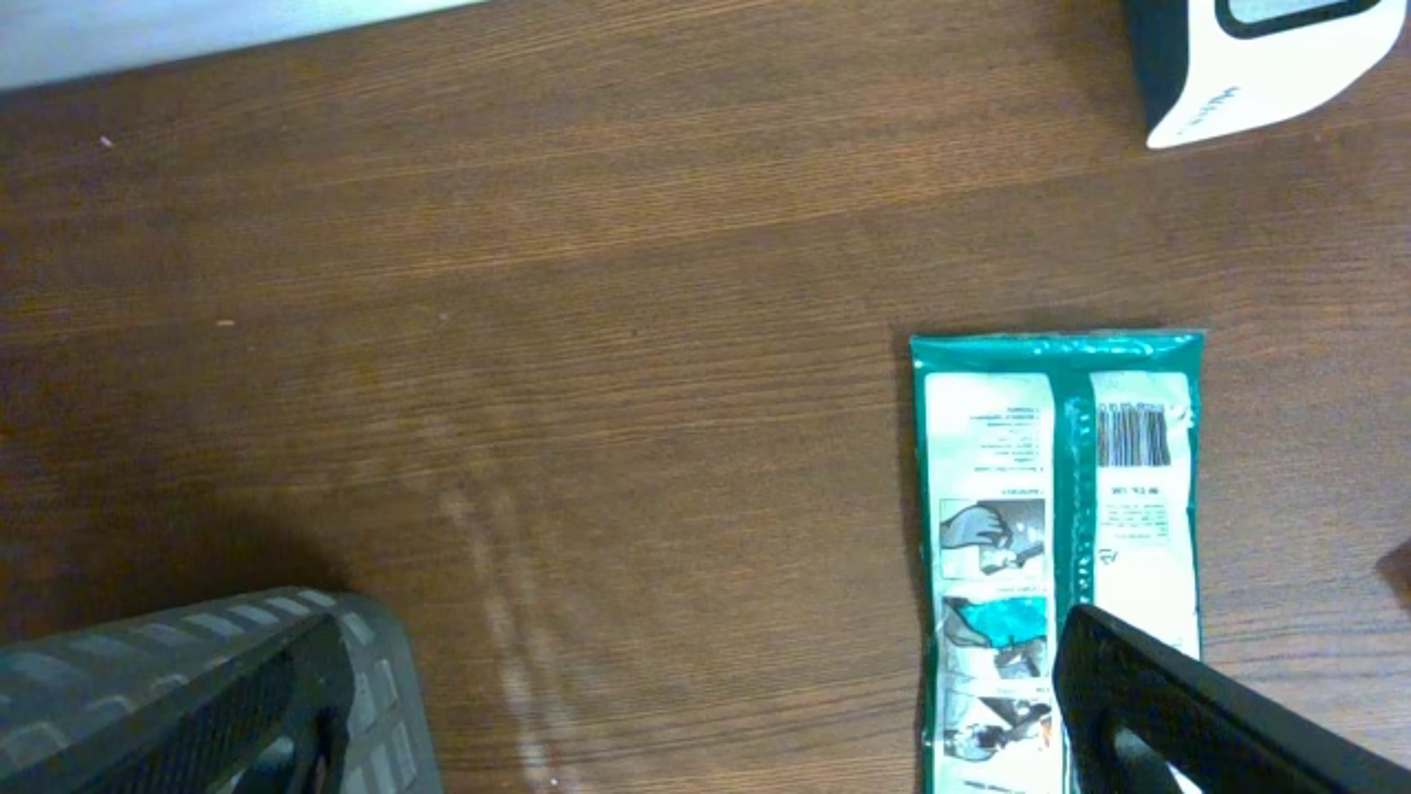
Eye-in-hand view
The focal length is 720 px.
### how wide the barcode is?
1.3 inches

